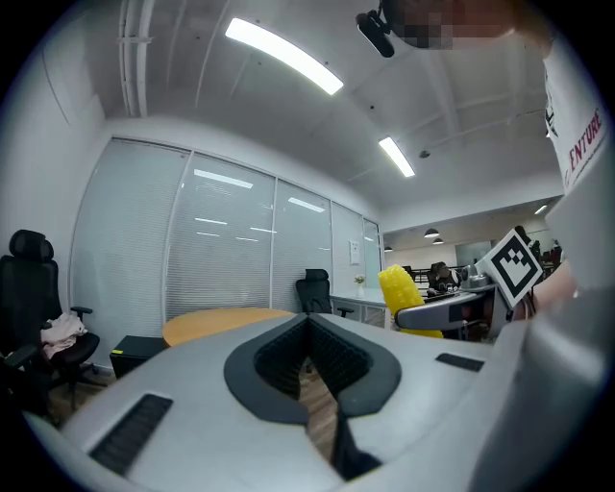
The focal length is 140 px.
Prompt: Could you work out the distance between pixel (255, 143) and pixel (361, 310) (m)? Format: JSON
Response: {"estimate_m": 3.31}

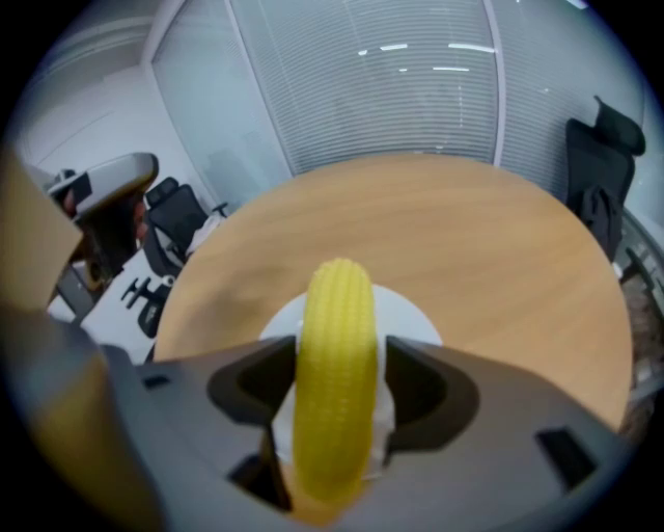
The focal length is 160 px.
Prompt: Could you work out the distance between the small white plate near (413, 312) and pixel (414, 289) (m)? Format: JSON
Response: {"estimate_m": 0.03}

